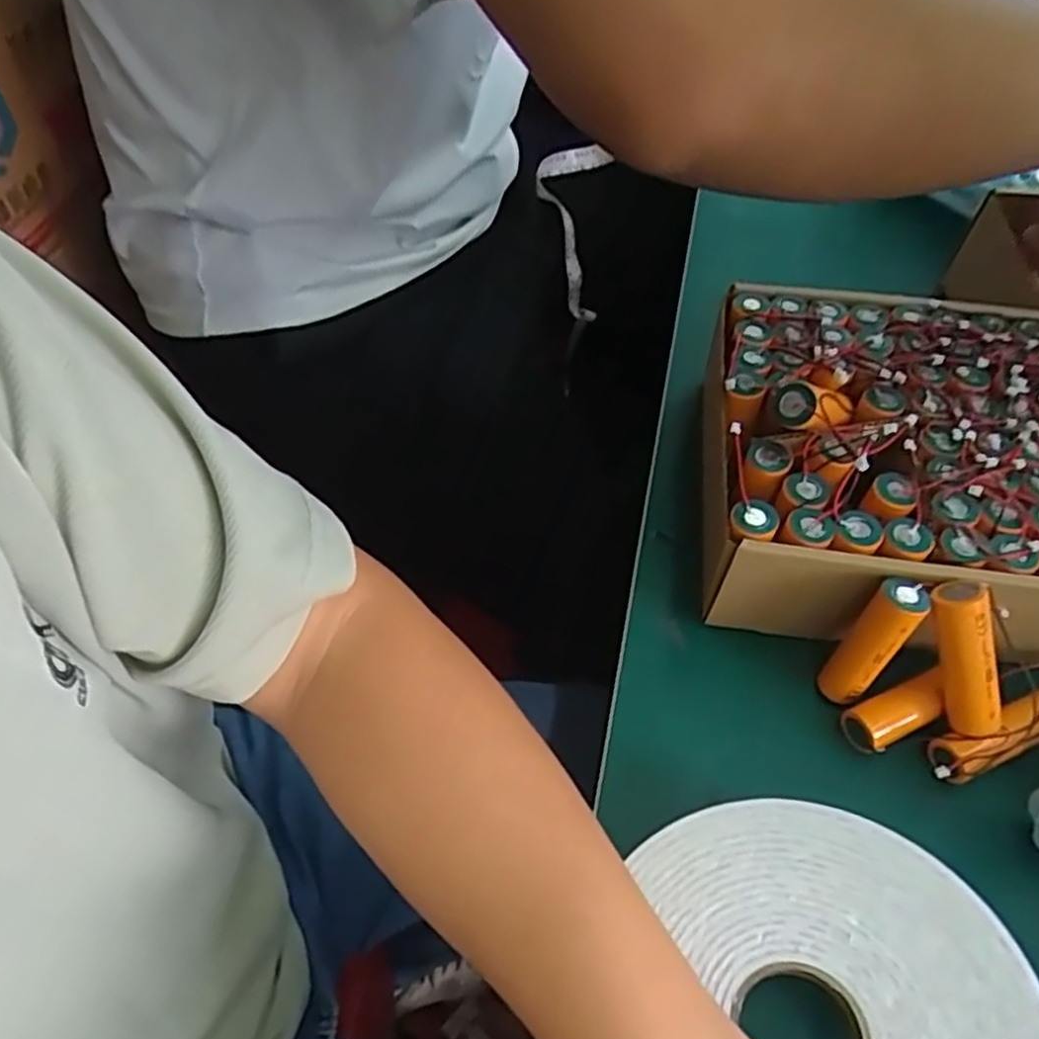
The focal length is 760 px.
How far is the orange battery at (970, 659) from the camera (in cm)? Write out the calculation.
Edges: (959, 582), (973, 738)
Real size ≈ 6.8 cm
Apparent size = √((973 - 959)² + (738 - 582)²) = 157 px
Distance from the camera = focal length × real size / apparent size = 760 × 6.8 / 157 = 32.9 cm
